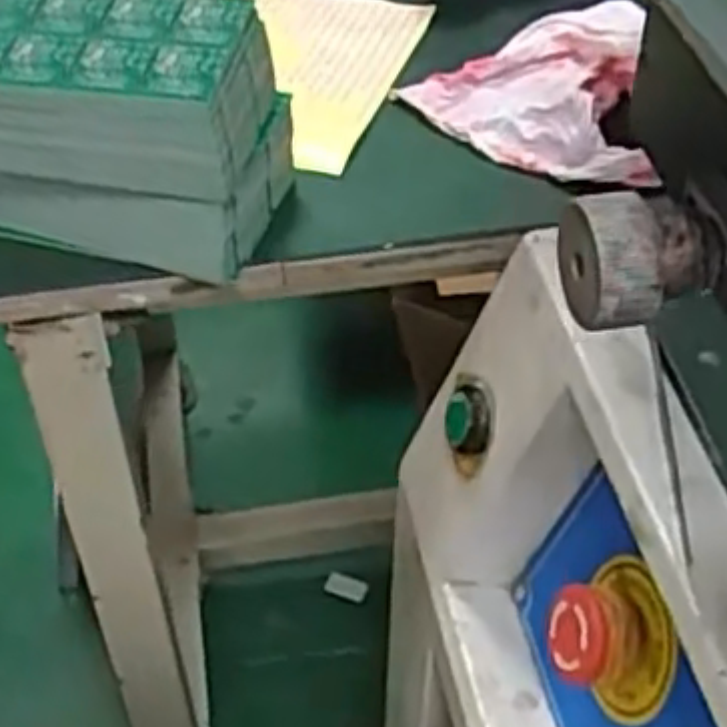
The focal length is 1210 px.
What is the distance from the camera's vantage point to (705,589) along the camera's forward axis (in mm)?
421

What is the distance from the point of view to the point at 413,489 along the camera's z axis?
61.5cm

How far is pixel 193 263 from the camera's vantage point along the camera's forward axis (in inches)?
21.09

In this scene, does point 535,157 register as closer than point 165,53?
No

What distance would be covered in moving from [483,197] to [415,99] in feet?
0.23

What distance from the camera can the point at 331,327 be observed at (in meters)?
1.58

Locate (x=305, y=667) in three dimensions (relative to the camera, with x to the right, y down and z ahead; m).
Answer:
(-0.055, 0.283, 1.142)

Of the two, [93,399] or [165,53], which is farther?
[93,399]

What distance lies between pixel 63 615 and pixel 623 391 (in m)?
0.86

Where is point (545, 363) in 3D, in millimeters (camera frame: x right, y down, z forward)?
(76, -1, 520)

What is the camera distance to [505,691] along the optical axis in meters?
0.55

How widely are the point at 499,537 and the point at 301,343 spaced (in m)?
1.08

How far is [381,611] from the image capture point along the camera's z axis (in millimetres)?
1204

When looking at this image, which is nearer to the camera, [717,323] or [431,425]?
[717,323]

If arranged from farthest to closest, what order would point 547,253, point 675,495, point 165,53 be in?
point 547,253
point 165,53
point 675,495

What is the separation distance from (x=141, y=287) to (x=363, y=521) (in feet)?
2.13

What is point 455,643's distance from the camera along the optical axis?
564 mm

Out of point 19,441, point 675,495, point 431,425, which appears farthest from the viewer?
point 19,441

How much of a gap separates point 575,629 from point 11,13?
35.7 centimetres

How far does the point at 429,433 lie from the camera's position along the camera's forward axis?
23.72 inches

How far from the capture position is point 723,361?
1.577ft

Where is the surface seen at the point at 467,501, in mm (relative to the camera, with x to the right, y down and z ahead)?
(47, 63, 566)

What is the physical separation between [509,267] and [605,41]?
141 mm
